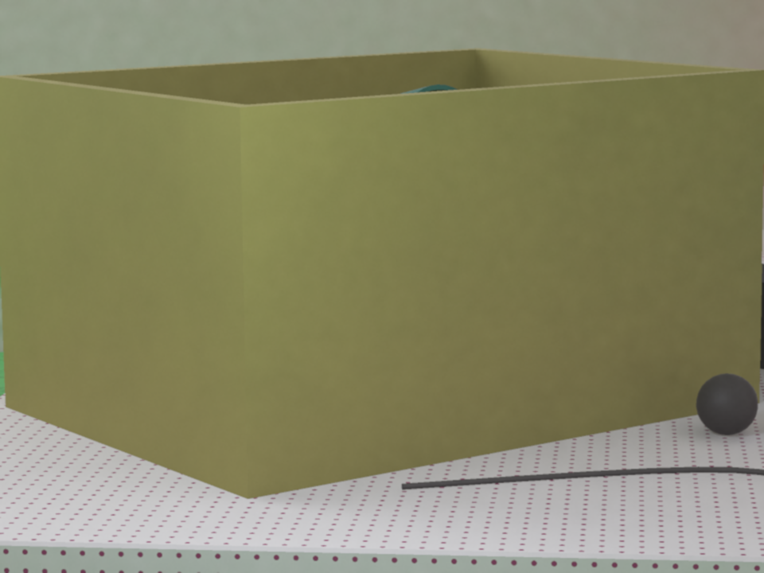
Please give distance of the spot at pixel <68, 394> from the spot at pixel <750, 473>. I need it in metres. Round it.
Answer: Estimated: 0.4 metres.
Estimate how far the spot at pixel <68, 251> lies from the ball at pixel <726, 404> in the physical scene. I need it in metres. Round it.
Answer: Close to 0.4 metres.
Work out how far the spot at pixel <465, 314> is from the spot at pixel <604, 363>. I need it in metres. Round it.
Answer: About 0.1 metres.
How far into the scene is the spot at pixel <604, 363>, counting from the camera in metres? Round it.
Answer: It's about 1.4 metres away.
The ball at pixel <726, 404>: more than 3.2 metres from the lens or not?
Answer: No.
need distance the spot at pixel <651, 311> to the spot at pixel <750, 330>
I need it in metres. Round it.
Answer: Around 0.1 metres, point to point.
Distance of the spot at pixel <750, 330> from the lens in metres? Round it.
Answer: It's roughly 1.5 metres from the lens.
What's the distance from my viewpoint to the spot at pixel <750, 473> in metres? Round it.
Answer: Depth: 1.3 metres.
